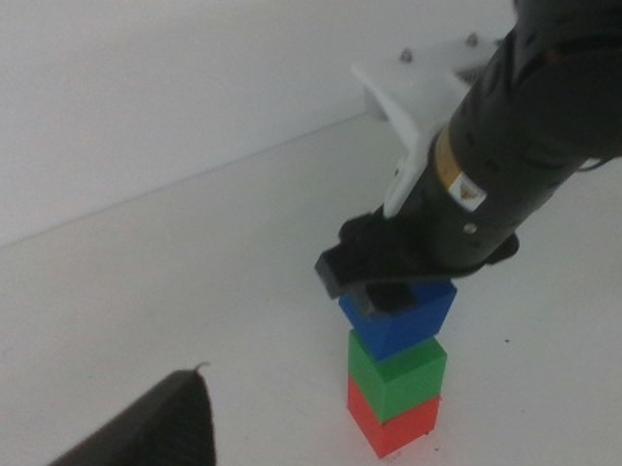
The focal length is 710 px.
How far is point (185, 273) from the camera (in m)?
0.644
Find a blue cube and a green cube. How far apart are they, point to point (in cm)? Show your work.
Blue cube: at (391, 332), depth ≈ 43.4 cm
Green cube: at (397, 381), depth ≈ 46.6 cm
Gap in the image plane ≈ 3.6 cm
Depth gap = 46.6 - 43.4 = 3.2 cm
Straight-line distance = sqrt(gap in the image plane^2 + depth gap^2) = sqrt(3.6^2 + 3.2^2) = 4.8 cm
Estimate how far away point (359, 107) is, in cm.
82.1
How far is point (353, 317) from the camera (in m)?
0.454
